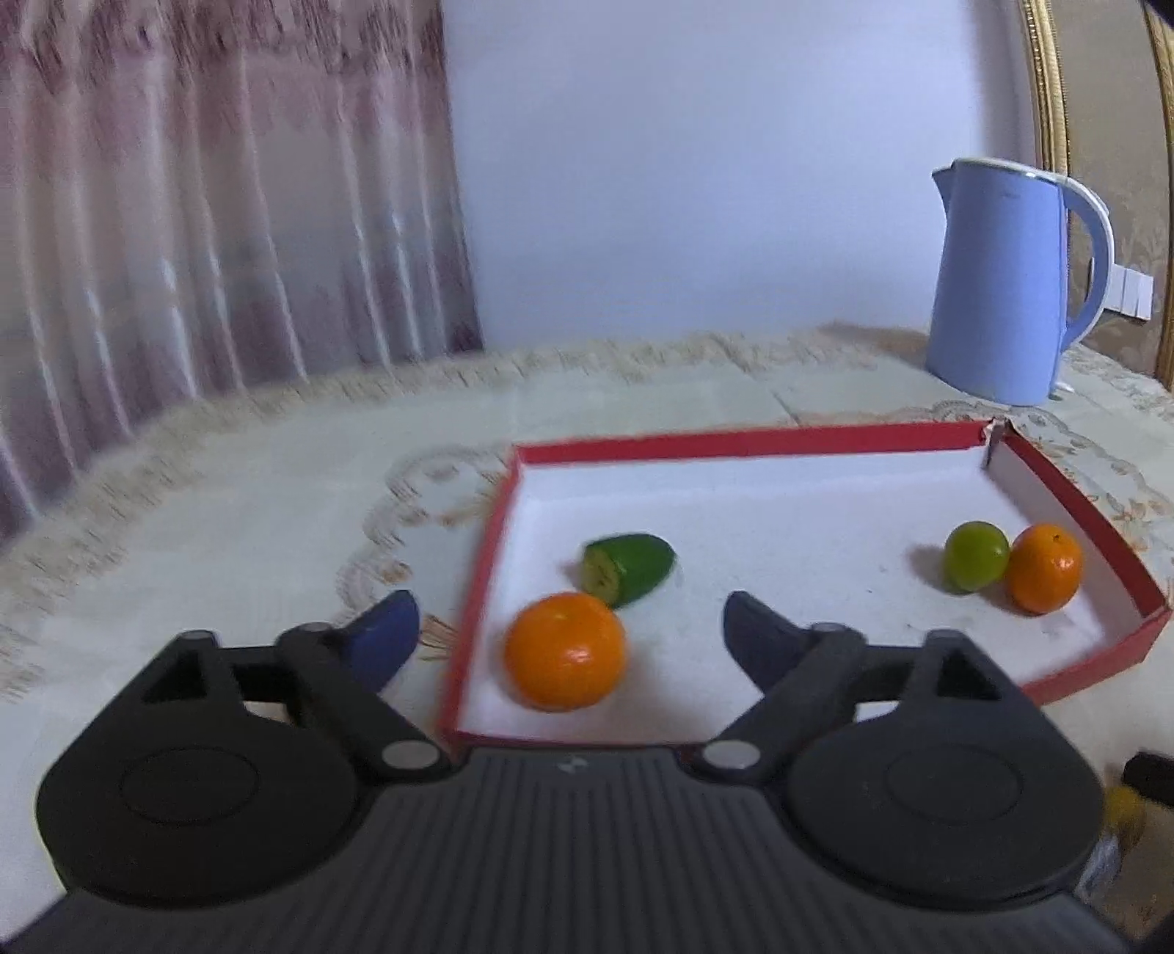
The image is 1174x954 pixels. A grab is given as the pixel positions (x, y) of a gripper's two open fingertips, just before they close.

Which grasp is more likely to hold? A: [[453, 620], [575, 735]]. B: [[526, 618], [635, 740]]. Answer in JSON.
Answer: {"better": "B", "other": "blocked"}

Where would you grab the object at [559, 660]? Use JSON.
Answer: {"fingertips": [[522, 741], [637, 641]]}

